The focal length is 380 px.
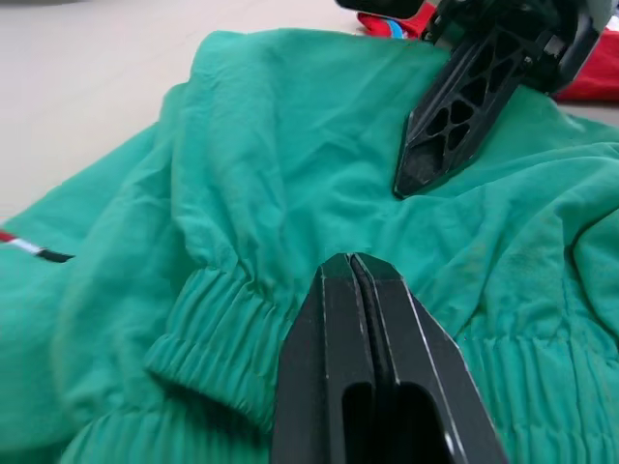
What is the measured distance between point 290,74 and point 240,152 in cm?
5.3

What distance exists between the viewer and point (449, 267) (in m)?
0.099

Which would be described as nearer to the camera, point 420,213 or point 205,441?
point 205,441

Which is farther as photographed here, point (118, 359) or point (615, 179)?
point (615, 179)

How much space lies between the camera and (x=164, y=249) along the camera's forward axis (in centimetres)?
9.5

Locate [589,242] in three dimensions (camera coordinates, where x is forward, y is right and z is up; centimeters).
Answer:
(10.4, 7.8, -0.3)

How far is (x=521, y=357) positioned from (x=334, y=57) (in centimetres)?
12.2

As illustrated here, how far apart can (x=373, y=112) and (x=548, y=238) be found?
75 millimetres

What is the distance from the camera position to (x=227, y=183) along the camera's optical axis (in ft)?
0.327

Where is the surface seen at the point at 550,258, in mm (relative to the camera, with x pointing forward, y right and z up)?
(99, 63, -7)

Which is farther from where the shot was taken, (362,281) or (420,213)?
(420,213)

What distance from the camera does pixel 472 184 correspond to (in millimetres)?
129

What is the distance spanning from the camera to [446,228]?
11.3 cm

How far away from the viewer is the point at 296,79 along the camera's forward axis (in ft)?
0.469

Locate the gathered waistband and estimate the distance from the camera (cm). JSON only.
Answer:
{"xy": [231, 319], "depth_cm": 8.0}

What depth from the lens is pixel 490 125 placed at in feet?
0.460

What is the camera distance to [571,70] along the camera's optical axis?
0.151 metres

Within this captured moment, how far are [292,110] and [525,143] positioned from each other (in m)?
0.089
